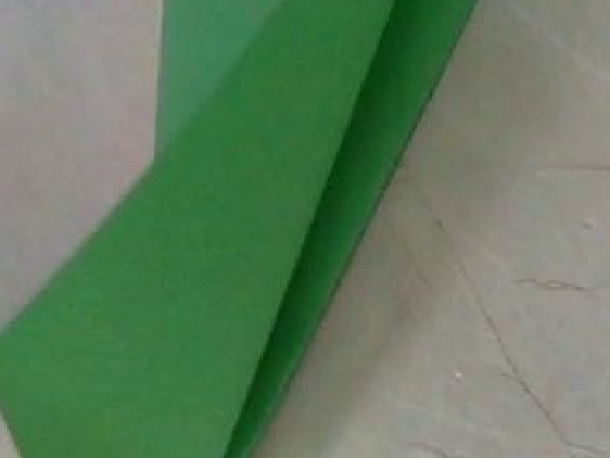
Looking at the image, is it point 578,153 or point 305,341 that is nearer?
point 578,153

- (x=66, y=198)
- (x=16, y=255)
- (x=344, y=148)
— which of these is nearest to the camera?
(x=344, y=148)

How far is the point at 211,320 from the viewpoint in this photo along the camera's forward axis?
13.9cm

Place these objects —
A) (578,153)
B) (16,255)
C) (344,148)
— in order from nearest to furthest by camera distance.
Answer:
(578,153) → (344,148) → (16,255)

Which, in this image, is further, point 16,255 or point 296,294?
point 16,255

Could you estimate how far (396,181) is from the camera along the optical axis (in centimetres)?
14.0

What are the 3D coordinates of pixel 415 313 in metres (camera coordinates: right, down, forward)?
(0.019, 0.014, 0.141)

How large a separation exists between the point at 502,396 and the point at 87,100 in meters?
0.132

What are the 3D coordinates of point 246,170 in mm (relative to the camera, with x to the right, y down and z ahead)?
(-9, -9, 128)

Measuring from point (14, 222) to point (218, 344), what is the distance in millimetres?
141

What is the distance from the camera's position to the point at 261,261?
0.442 ft

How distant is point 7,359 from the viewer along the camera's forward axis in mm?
141

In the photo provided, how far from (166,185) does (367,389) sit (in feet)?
0.176

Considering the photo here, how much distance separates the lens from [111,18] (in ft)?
0.653

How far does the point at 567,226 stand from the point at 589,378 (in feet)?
0.071

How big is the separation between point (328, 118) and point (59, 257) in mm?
136

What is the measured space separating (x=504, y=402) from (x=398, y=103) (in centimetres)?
5.0

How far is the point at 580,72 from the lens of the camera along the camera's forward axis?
112 mm

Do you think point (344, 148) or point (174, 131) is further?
point (174, 131)

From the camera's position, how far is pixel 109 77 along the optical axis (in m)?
0.203

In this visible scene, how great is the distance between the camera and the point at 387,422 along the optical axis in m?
0.151

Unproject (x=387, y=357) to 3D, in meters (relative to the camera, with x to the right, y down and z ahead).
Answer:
(0.015, 0.022, 0.148)

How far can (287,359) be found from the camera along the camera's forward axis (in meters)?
0.165
